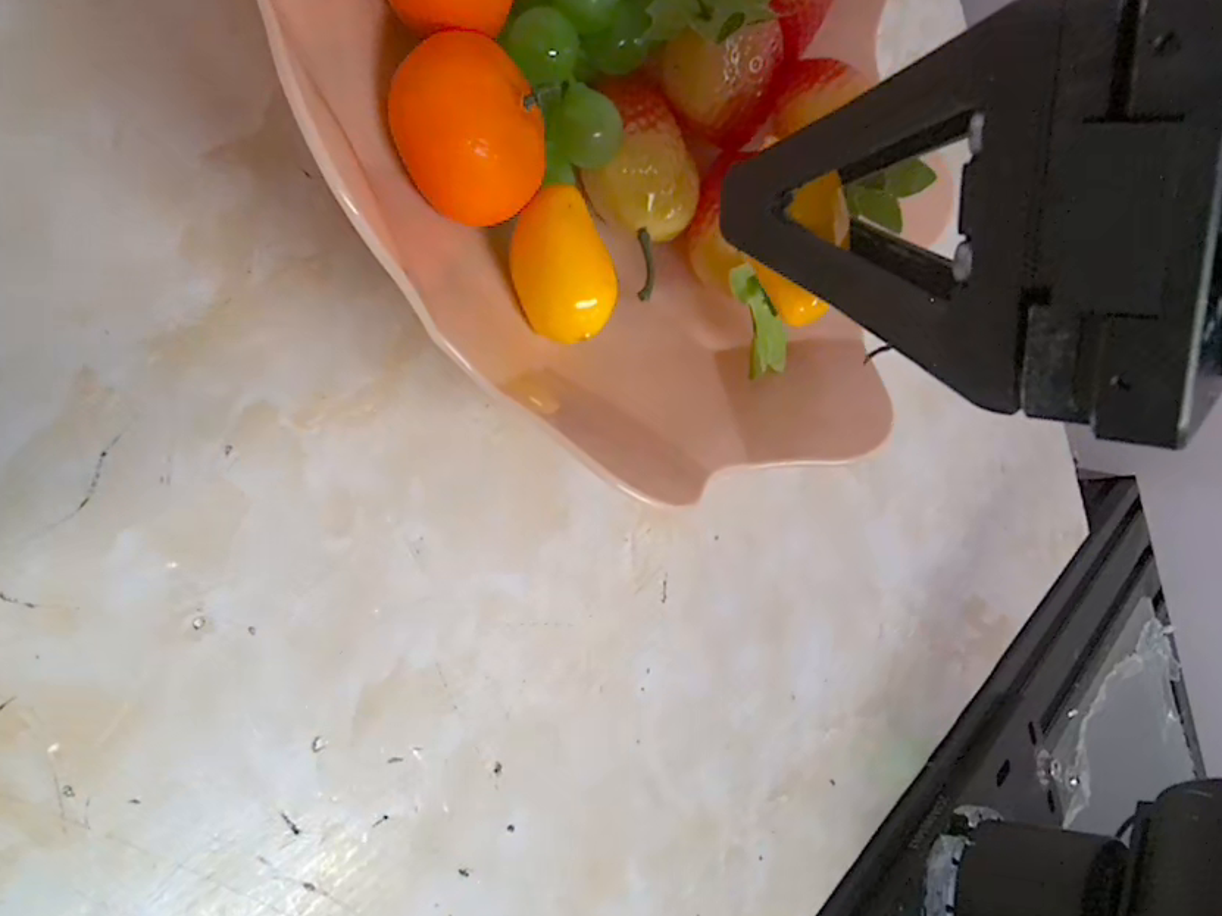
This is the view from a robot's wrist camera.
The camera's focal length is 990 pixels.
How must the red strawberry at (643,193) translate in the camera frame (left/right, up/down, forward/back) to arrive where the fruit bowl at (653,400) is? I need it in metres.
right: 0.002, down: 0.055, back: 0.010

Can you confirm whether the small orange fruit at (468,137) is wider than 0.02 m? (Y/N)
Y

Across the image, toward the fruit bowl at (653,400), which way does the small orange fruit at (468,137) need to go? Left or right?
right

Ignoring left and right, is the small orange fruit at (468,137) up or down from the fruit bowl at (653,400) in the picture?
up

